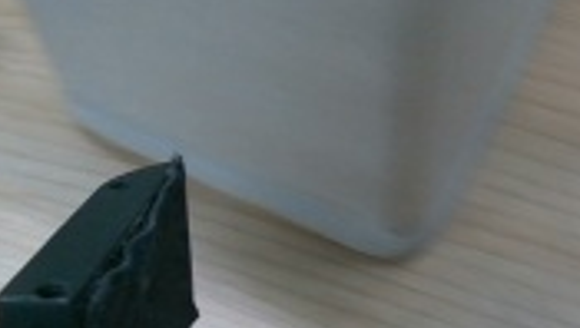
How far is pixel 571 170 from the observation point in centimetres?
16.6

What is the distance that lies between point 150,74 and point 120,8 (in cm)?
1.5

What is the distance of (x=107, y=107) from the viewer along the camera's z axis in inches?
6.71

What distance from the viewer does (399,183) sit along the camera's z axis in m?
0.136

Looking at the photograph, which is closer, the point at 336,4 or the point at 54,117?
the point at 336,4

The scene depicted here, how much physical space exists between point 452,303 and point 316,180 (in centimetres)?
3.9

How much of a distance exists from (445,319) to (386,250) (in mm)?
19

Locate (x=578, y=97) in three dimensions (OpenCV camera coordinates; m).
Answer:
(0.074, -0.017, 0.178)

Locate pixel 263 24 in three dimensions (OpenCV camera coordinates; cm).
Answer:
(-0.4, -2.3, 11.9)

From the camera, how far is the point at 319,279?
0.157 meters

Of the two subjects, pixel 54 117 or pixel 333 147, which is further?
pixel 54 117

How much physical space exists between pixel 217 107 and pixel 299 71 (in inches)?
1.04

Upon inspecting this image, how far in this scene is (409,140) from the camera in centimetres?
12.8

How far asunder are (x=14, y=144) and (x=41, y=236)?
31 millimetres

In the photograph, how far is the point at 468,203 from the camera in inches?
6.45

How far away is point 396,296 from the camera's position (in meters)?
0.152

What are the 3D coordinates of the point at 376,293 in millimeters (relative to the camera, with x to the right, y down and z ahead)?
(19, 28, 153)

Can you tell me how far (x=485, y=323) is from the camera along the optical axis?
0.146 m

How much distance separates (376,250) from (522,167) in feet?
0.139

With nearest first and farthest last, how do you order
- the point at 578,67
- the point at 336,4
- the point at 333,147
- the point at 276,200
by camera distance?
the point at 336,4, the point at 333,147, the point at 276,200, the point at 578,67

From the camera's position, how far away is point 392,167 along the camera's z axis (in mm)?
133

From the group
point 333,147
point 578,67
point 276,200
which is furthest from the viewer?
point 578,67
